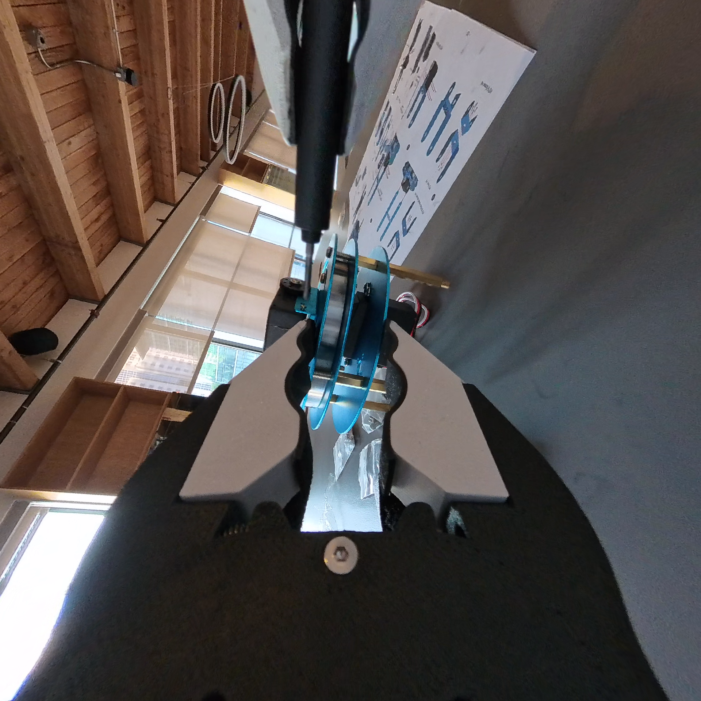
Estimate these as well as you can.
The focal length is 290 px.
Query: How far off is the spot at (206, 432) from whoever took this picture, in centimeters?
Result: The depth is 7.8 centimeters.
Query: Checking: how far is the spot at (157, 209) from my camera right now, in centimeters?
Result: I'd say 476.1 centimeters.
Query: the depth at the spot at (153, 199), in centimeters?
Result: About 481.8 centimeters.
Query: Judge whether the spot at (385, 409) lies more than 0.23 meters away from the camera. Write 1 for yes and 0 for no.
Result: 0
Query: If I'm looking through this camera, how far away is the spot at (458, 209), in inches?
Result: Looks like 8.1 inches.
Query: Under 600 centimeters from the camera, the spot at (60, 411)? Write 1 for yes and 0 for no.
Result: 1
